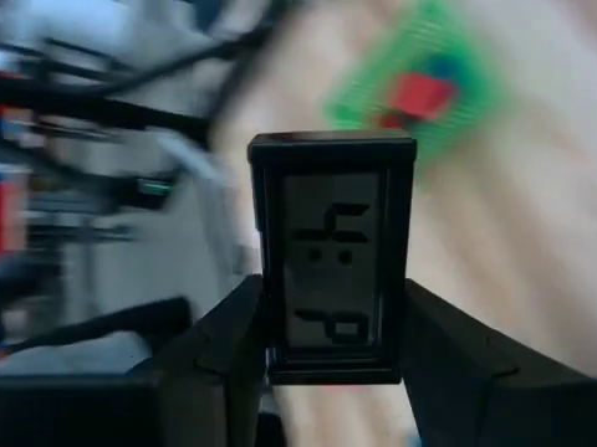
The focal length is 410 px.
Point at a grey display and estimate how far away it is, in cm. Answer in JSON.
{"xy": [332, 255], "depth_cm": 9.1}
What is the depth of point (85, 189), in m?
0.79
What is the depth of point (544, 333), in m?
0.30
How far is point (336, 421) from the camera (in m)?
0.47
